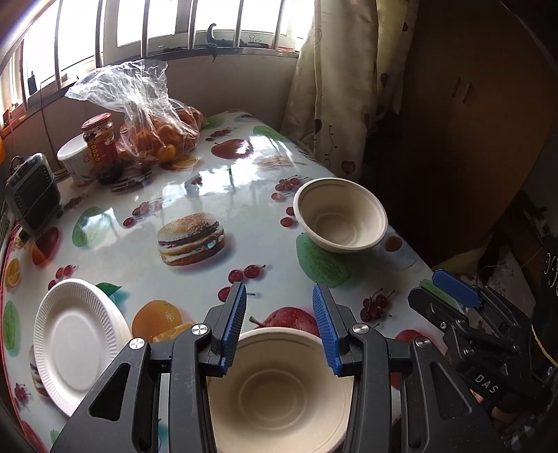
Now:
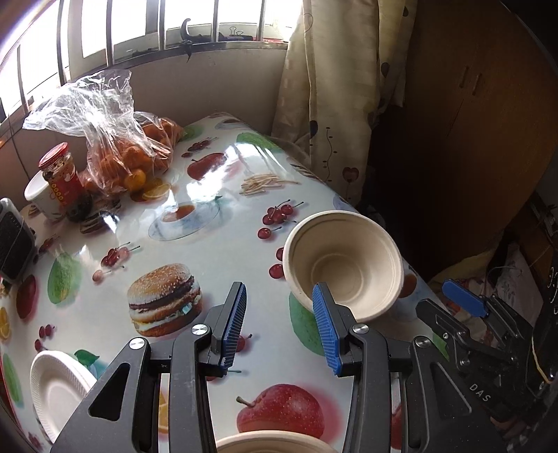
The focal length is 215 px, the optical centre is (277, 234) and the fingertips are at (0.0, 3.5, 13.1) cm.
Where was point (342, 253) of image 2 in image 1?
[339, 213]
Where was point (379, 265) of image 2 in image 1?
[368, 221]
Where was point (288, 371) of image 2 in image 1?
[295, 296]
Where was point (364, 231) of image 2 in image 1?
[357, 195]
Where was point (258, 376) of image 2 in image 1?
[270, 299]
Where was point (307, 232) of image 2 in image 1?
[311, 192]
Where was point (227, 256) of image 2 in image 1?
[245, 210]
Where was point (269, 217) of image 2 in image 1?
[280, 185]
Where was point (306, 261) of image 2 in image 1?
[310, 214]
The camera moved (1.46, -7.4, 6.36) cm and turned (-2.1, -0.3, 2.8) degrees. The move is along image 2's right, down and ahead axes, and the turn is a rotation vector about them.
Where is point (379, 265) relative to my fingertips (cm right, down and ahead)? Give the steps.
Match in image 1: (368, 221)
Lens distortion: too large to triangulate
Depth ≈ 23.0 cm
Right of the camera ≈ 12.0 cm
Down from the camera ≈ 3.7 cm
From the fingertips = (right, down, depth) - fingertips = (12.0, 3.7, 23.0) - (0.0, 3.5, 13.1) = (12.0, 0.2, 9.9) cm
Between the fingers? no
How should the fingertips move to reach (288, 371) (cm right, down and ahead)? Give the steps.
Match in image 1: (295, 296)
Lens distortion: too large to triangulate
Depth ≈ 18.3 cm
Right of the camera ≈ 1.1 cm
Down from the camera ≈ 13.8 cm
From the fingertips = (right, down, depth) - fingertips = (1.1, 13.8, 18.3) - (0.0, 3.5, 13.1) = (1.1, 10.3, 5.2) cm
Between the fingers? no
